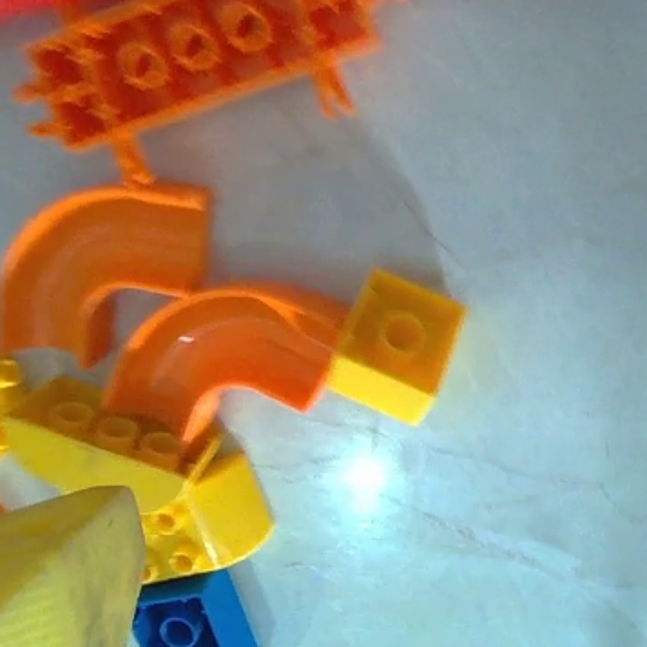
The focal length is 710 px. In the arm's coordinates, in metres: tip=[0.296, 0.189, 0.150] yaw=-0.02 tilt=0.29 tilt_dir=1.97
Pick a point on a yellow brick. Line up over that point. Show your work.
Yellow brick: pixel (397, 337)
Going straight down, the gripper lands at: (452, 282)
Gap right in the image: about -0.016 m
Gap up in the image: about -0.012 m
Image right, in the arm's axes = (cos(yaw), sin(yaw)) = (cos(-0.02), sin(-0.02)) = (1.000, -0.020)
Image up, in the arm's axes = (-sin(yaw), cos(yaw)) = (0.020, 1.000)
Move = gap right * image right + gap up * image up = -0.016 * (1.000, -0.020) + (-0.012) * (0.020, 1.000) = (-0.016, -0.012) m
New position = tip + move = (0.296, 0.189) + (-0.016, -0.012) = (0.280, 0.177) m
Length of the move = sqrt((-0.016)^2 + (-0.012)^2) = 0.02000 m
Lined up to begin with (within 0.02 m)? 0.02000 >= 0.02, so no
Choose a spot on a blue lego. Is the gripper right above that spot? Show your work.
Blue lego: pixel (193, 631)
Going straight down, the gripper lands at: (452, 282)
Gap right in the image: about -0.090 m
Gap up in the image: about -0.122 m
Image right, in the arm's axes = (cos(yaw), sin(yaw)) = (cos(-0.02), sin(-0.02)) = (1.000, -0.020)
Image up, in the arm's axes = (-sin(yaw), cos(yaw)) = (0.020, 1.000)
Move = gap right * image right + gap up * image up = -0.090 * (1.000, -0.020) + (-0.122) * (0.020, 1.000) = (-0.092, -0.120) m
New position = tip + move = (0.296, 0.189) + (-0.092, -0.120) = (0.204, 0.069) m
Length of the move = sqrt((-0.092)^2 + (-0.120)^2) = 0.151 m
Lined up (within 0.02 m)? 0.151 >= 0.02, so no
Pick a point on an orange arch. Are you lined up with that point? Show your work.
Orange arch: pixel (100, 241)
Going straight down, the gripper lands at: (452, 282)
Gap right in the image: about -0.109 m
Gap up in the image: about 0.015 m
Image right, in the arm's axes = (cos(yaw), sin(yaw)) = (cos(-0.02), sin(-0.02)) = (1.000, -0.020)
Image up, in the arm's axes = (-sin(yaw), cos(yaw)) = (0.020, 1.000)
Move = gap right * image right + gap up * image up = -0.109 * (1.000, -0.020) + 0.015 * (0.020, 1.000) = (-0.109, 0.017) m
New position = tip + move = (0.296, 0.189) + (-0.109, 0.017) = (0.187, 0.206) m
Length of the move = sqrt((-0.109)^2 + 0.017^2) = 0.110 m
Lined up (within 0.02 m)? 0.110 >= 0.02, so no
